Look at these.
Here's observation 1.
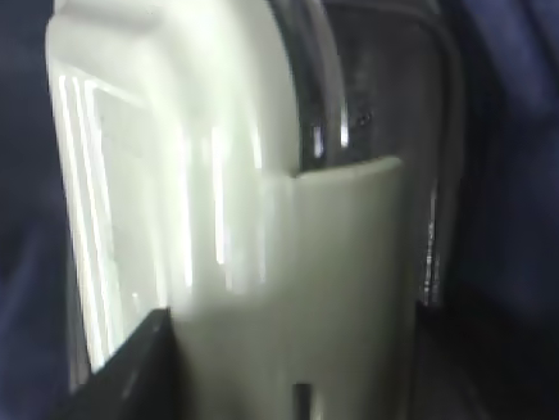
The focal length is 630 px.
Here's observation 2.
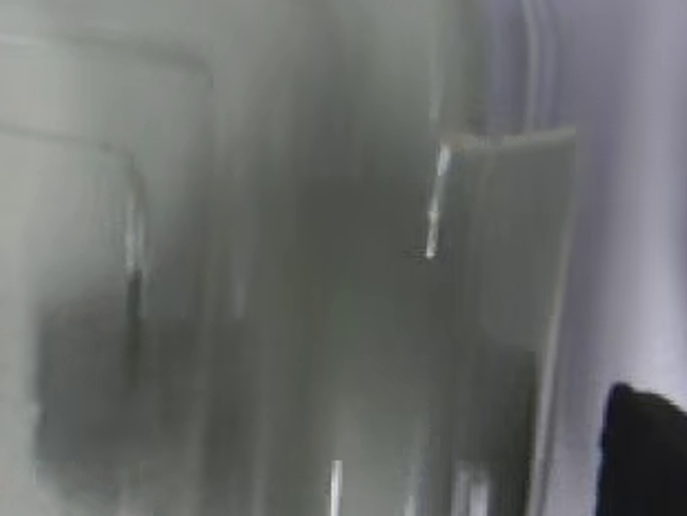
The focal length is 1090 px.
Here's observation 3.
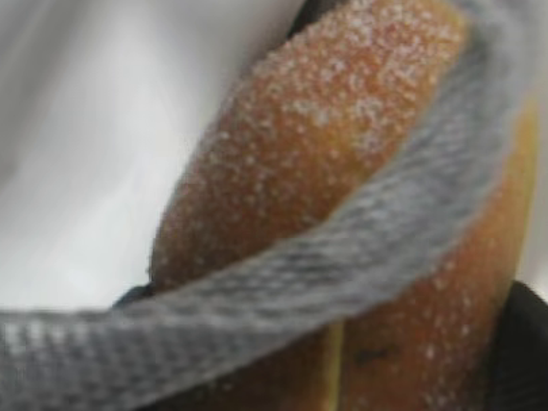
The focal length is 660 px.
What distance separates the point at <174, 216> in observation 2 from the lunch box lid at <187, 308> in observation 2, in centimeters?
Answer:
0.9 cm
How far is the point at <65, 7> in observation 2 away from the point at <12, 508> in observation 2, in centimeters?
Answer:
6.2 cm
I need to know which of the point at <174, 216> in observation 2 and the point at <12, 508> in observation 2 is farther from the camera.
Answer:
The point at <12, 508> in observation 2
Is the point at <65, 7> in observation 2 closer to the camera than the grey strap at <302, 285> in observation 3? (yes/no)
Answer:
No
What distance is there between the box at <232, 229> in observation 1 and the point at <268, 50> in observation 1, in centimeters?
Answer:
2.5 cm
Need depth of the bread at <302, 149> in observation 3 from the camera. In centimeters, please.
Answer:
9.3 cm
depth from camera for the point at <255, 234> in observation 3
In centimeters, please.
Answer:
9.5 cm
